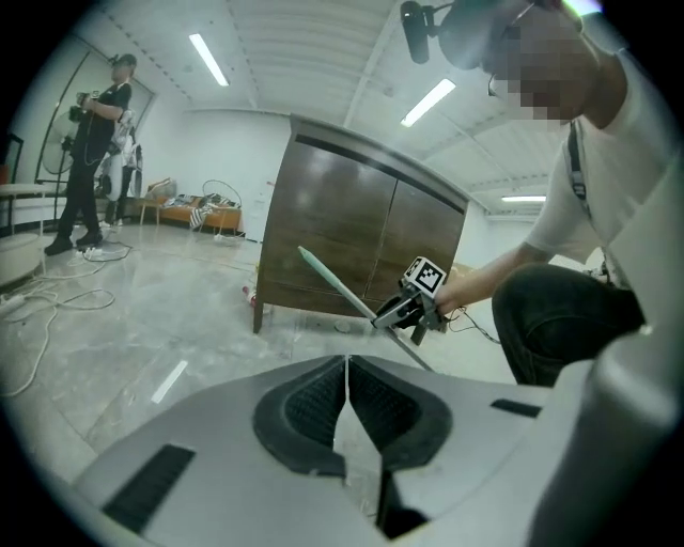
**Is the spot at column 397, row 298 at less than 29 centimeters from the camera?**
No.

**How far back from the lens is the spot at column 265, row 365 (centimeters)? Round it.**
The depth is 41 centimeters.

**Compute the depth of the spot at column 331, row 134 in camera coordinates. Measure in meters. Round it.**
Maybe 0.43 meters.

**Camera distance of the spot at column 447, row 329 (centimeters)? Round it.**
That's 105 centimeters.

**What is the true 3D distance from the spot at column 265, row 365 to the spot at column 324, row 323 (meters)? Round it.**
About 0.38 meters apart.

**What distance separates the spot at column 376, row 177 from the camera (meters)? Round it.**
Maybe 0.51 meters.

